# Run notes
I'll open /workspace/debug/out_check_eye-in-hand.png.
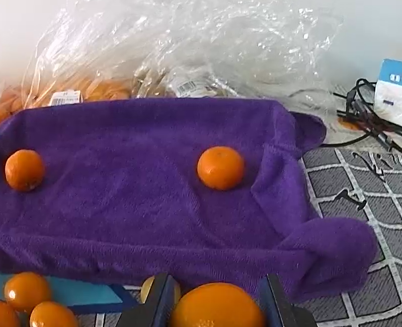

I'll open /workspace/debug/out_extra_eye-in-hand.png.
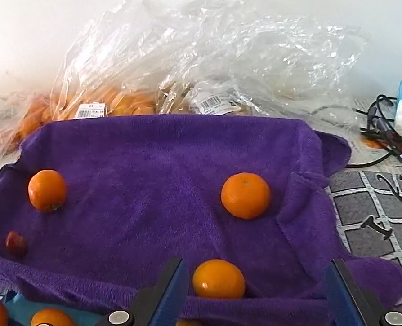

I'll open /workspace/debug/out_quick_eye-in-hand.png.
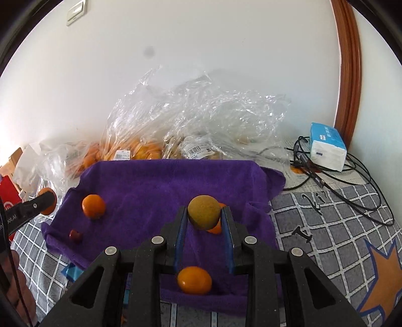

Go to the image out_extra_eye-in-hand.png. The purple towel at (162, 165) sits 11 inches from the camera.
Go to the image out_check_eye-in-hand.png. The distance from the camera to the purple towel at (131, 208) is 10 inches.
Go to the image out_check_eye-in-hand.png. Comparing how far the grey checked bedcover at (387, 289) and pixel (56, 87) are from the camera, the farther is pixel (56, 87).
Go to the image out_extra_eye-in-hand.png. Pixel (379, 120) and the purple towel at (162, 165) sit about 11 inches from each other.
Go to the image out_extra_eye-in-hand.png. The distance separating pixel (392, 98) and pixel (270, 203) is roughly 15 inches.
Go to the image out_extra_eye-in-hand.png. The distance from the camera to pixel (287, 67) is 14 inches.
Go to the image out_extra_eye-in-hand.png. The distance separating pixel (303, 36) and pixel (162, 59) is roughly 8 inches.
